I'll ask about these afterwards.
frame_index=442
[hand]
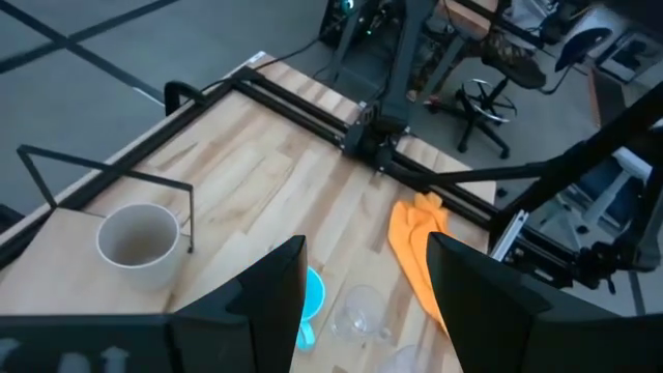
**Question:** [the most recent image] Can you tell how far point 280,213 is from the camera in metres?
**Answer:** 0.67

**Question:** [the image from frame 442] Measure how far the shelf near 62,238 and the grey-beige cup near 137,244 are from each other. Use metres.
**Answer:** 0.13

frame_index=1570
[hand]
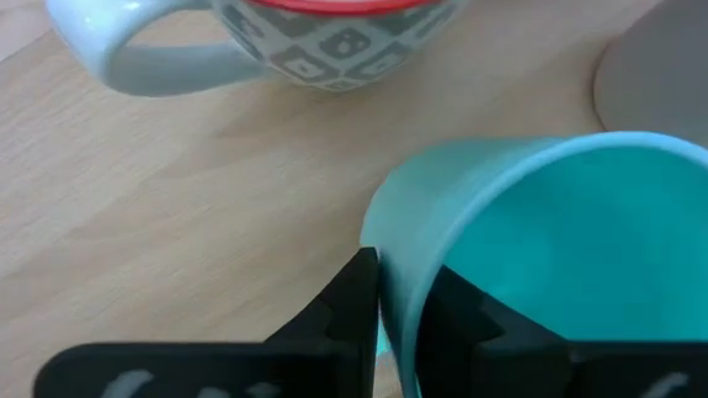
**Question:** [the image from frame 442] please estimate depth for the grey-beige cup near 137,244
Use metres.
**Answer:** 0.44

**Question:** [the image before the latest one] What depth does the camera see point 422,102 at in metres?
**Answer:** 2.50

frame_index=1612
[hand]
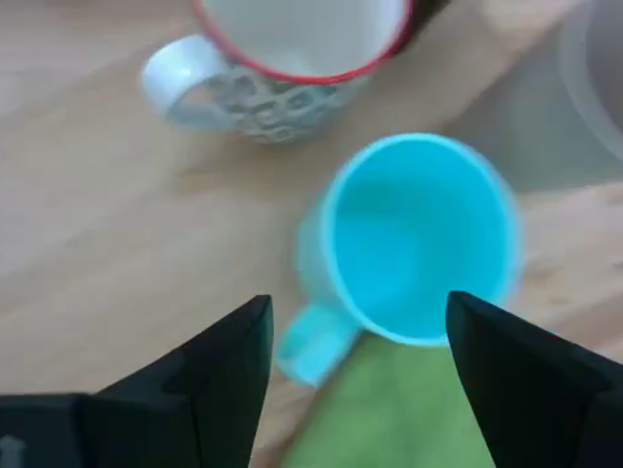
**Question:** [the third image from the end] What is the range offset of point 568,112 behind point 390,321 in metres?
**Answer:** 2.60

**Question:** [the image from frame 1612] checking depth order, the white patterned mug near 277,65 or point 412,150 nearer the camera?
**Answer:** white patterned mug near 277,65

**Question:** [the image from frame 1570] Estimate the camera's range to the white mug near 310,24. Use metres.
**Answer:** 0.07

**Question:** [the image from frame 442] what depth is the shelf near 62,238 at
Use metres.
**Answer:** 0.48

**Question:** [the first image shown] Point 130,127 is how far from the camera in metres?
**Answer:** 1.64

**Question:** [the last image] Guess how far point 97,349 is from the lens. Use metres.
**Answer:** 0.22

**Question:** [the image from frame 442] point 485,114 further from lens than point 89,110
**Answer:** Yes

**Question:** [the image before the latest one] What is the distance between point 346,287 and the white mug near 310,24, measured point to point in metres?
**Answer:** 0.05

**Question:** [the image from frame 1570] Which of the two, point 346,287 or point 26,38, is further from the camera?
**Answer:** point 26,38

